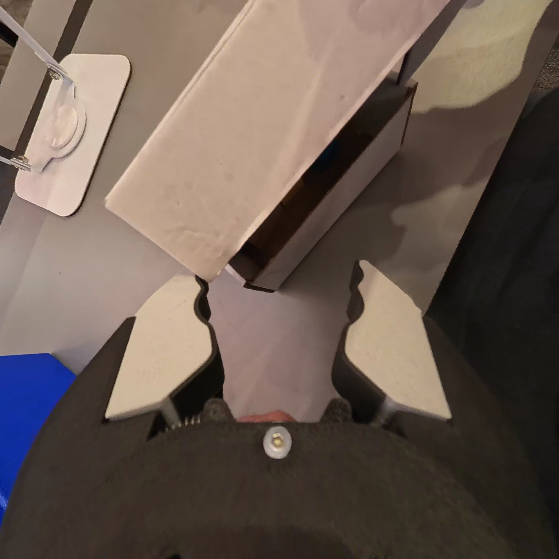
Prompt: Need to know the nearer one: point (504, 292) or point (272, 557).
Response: point (272, 557)

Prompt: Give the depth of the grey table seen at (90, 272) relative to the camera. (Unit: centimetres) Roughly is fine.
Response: 29

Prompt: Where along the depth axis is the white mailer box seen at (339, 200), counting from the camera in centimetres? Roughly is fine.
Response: 17

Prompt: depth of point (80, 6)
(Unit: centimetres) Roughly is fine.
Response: 36

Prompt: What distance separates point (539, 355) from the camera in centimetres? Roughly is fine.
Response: 13

